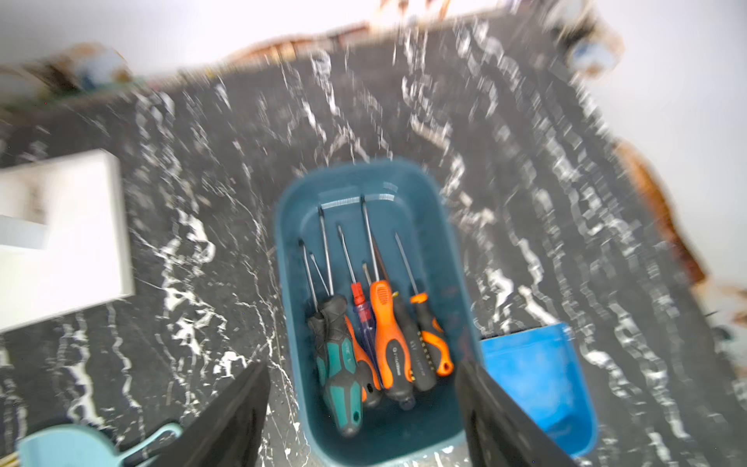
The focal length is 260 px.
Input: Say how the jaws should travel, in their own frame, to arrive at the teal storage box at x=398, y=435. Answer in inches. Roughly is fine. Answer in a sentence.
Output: Using the gripper's own axes, the move from the fingertips to the teal storage box at x=398, y=435 is 1 in right, 7 in down and 3 in forward.
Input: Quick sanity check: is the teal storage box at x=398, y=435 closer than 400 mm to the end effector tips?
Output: Yes
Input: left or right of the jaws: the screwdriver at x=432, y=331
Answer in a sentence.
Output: To grasp the screwdriver at x=432, y=331, the jaws have to slide right.
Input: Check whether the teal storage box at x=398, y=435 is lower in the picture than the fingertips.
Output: Yes.
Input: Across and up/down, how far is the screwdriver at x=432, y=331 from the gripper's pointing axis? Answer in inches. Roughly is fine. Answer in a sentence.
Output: To line the gripper up with the screwdriver at x=432, y=331 in its own frame, it should move 3 in right and 5 in down.
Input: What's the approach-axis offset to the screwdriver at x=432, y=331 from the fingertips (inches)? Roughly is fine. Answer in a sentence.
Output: Along the gripper's pointing direction, the screwdriver at x=432, y=331 lies ahead of the fingertips by 5 in.
